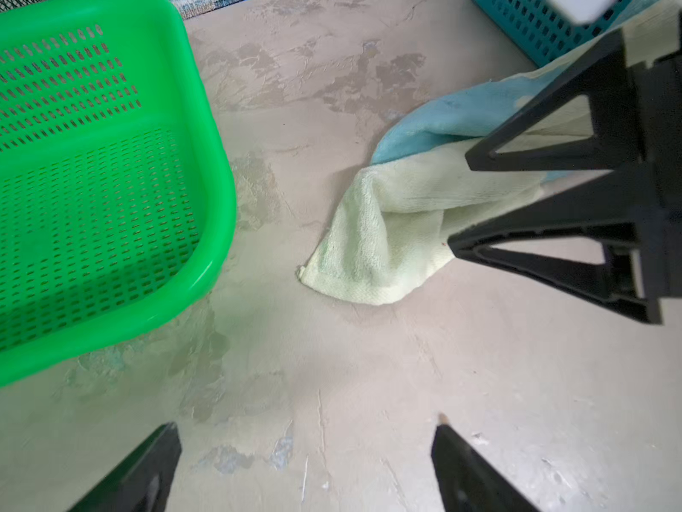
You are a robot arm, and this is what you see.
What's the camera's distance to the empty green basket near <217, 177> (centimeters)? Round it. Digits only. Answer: 15
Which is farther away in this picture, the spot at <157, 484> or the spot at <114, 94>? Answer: spot at <114, 94>
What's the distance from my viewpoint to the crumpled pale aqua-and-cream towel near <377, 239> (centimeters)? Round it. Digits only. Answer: 22
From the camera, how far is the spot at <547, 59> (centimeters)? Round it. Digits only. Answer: 31
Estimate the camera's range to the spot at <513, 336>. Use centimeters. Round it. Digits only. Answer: 24
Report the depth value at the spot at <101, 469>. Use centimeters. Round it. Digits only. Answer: 18
